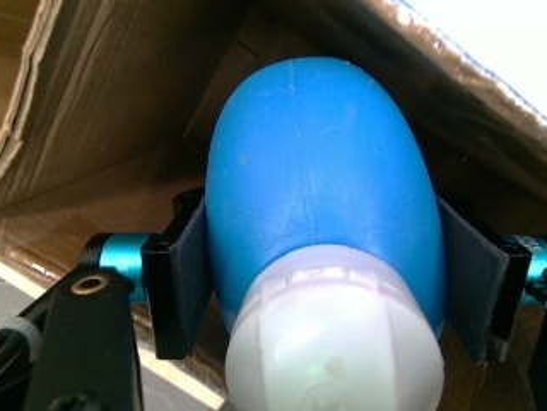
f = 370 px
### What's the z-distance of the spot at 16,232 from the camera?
9.9 centimeters

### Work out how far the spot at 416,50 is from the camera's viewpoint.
7.0 centimeters

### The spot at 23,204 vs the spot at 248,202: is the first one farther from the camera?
yep

